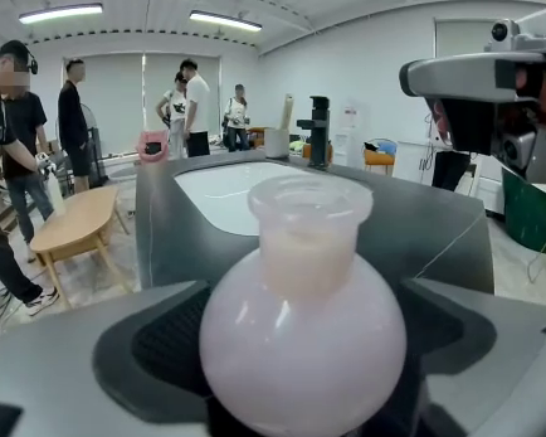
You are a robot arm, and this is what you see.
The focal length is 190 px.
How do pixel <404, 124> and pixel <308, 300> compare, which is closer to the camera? Pixel <308, 300>
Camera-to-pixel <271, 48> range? Roughly 11 feet
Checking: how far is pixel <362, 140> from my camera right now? Roughly 9 feet
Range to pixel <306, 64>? Roughly 9 feet
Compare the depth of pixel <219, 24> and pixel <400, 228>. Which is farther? Pixel <219, 24>
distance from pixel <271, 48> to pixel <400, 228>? Roughly 16 feet
